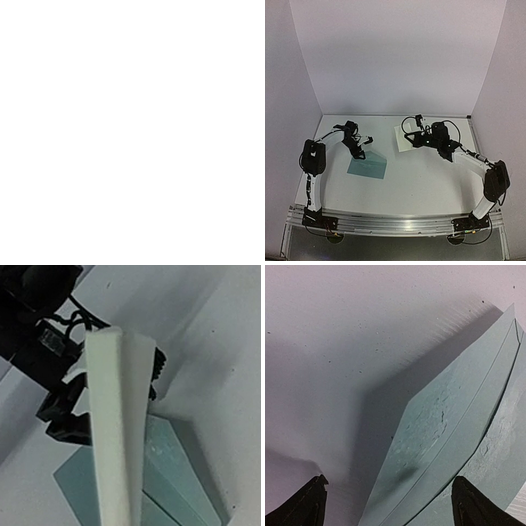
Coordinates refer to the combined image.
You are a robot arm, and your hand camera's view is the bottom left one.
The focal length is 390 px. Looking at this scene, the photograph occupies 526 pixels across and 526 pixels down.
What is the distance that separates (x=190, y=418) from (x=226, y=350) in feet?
0.294

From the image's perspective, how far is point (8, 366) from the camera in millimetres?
721

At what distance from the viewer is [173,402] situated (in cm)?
45.2

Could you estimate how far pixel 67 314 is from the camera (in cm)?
69.2

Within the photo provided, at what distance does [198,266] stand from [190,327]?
11.5 centimetres

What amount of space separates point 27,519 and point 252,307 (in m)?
0.393

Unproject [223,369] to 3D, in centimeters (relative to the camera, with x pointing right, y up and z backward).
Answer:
(10.5, 2.9, -43.3)

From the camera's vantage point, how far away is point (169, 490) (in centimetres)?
39.7

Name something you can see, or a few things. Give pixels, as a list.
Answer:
- letter (115, 442)

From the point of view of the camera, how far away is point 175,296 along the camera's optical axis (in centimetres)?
54.6

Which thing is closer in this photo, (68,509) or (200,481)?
(200,481)

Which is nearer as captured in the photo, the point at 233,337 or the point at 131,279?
the point at 233,337

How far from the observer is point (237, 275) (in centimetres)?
49.0

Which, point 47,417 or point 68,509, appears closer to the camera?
point 47,417

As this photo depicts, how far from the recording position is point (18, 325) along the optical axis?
0.358 m

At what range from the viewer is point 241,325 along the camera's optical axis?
447mm

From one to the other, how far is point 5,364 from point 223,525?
522 mm

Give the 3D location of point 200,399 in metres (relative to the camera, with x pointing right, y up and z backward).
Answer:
(0.078, -0.004, -0.432)
